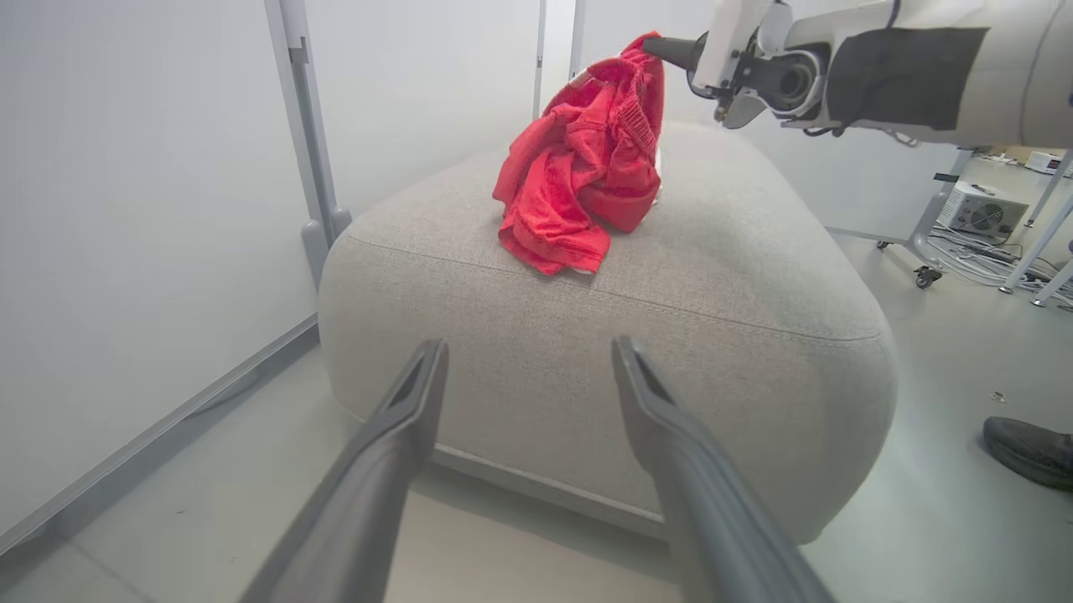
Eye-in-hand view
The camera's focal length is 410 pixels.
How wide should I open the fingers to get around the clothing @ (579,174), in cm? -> Close to 12.2cm.
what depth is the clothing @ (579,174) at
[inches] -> Around 13.5in.
